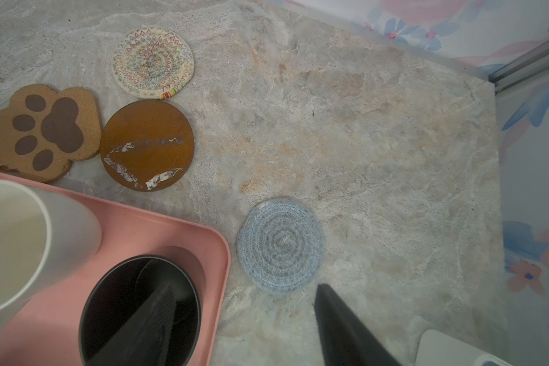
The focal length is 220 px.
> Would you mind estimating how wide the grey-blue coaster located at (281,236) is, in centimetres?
I'd put it at 10.6 cm.
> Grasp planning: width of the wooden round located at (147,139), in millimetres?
111 mm wide.
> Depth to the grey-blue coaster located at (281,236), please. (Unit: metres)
That's 0.275 m.
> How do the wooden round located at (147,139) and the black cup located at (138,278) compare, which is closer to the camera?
The black cup, it seems.
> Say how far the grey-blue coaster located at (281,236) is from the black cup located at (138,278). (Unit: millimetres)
About 167 mm.
